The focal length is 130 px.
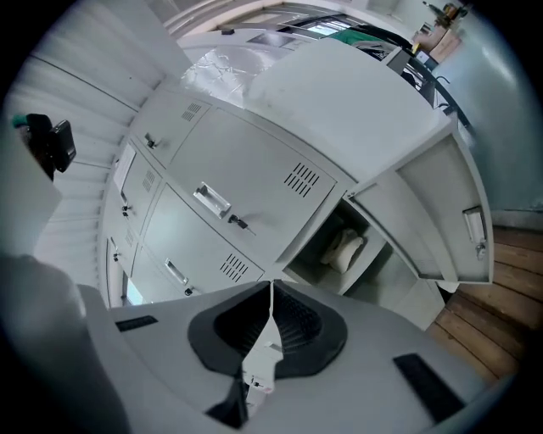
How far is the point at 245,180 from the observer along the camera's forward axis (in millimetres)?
298

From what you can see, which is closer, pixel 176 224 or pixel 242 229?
pixel 242 229

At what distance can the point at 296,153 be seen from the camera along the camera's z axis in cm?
29.0

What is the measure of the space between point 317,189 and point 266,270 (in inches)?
9.41

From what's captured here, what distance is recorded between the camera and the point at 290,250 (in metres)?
0.31

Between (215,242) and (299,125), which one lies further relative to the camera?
(215,242)

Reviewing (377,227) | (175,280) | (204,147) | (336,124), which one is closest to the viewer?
(336,124)

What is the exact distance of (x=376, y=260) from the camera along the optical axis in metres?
0.50

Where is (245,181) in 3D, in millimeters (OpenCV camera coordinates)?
(-66, -87, 298)

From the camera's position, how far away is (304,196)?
0.29 metres

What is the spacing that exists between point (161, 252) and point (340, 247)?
641mm

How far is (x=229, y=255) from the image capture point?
32.7cm

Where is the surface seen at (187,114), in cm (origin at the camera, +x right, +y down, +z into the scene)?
(-29.9, -36.2, 32.2)

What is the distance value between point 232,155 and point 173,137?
0.27 meters

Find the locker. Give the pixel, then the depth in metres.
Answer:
(385, 253), 0.474 metres

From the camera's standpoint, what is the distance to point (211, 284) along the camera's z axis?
340mm

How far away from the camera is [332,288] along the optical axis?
383 millimetres

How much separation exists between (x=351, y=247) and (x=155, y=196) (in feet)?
2.28
